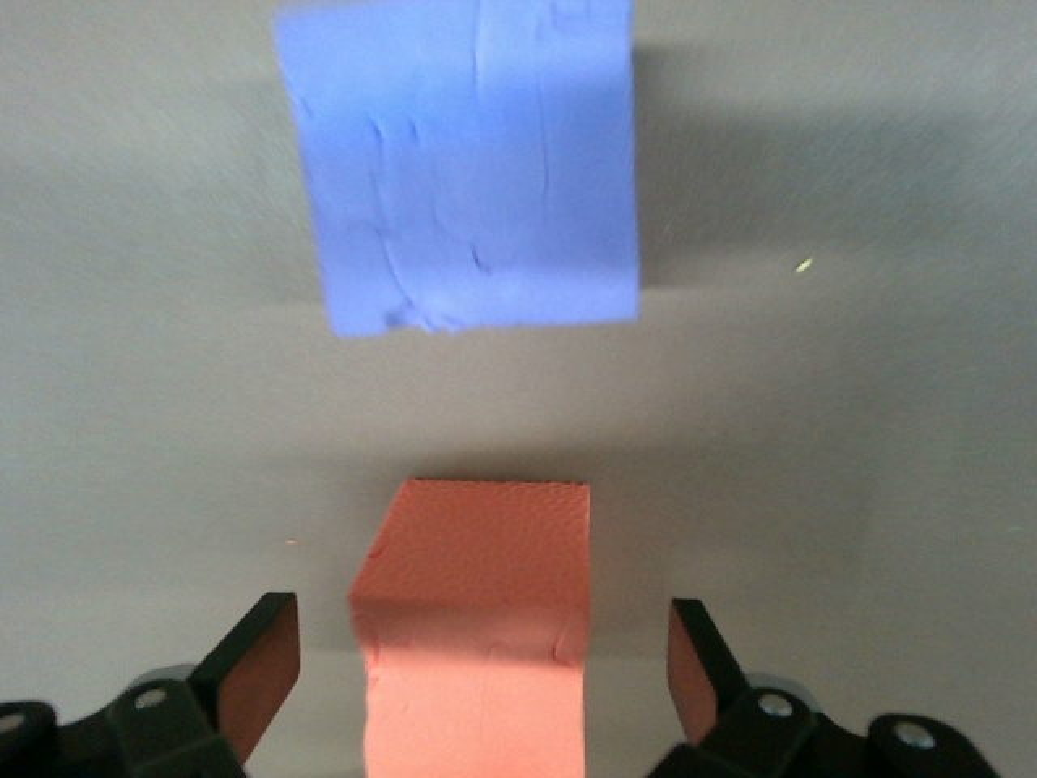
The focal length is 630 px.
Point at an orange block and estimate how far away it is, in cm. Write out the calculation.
Position in the image: (470, 598)
Opposite edges: (354, 628), (588, 628)
Apparent size = 588 − 354 = 234 px
Actual size ≈ 5.5 cm
Distance from the camera = focal length × actual size ÷ apparent size = 630 × 5.5 ÷ 234 = 14.8 cm
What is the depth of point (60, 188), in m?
0.18
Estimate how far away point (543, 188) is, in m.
0.11
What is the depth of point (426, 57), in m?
0.11
